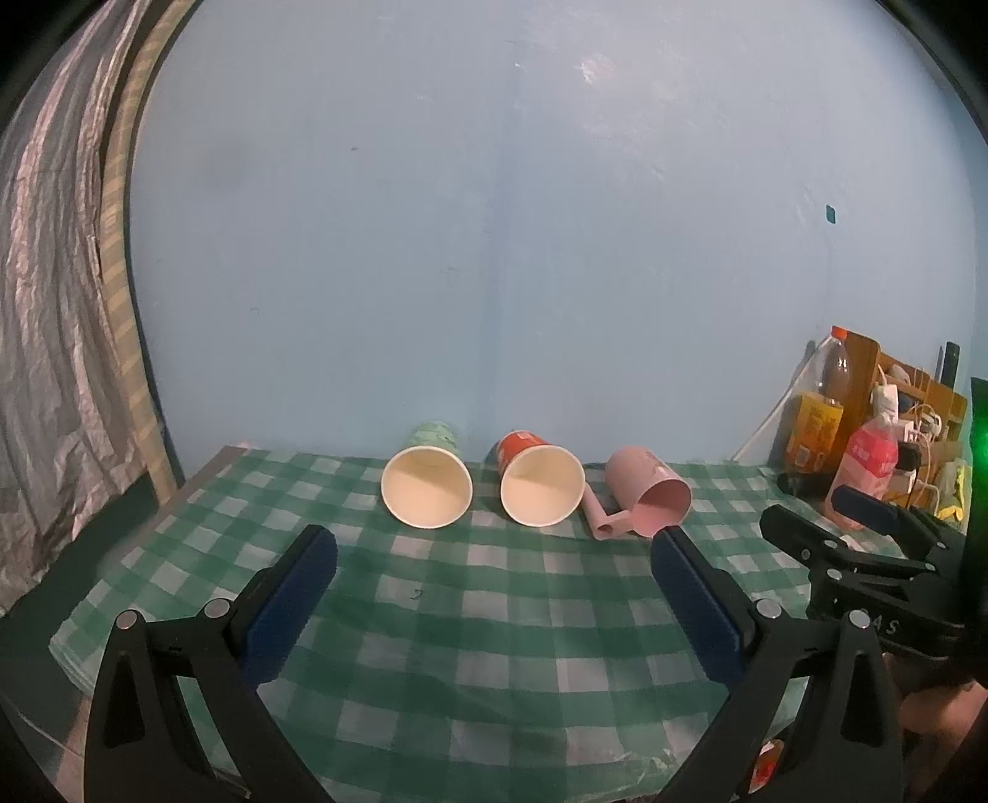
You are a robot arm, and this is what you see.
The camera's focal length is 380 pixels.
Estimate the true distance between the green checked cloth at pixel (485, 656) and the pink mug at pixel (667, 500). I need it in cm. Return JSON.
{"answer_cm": 27.0}

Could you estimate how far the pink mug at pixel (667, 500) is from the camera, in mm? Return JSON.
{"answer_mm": 392}

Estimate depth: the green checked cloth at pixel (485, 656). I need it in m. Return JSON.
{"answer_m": 0.232}

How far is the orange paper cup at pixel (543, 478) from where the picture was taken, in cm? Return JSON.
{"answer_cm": 40.1}

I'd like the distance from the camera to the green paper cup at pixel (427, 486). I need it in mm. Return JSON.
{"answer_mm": 399}

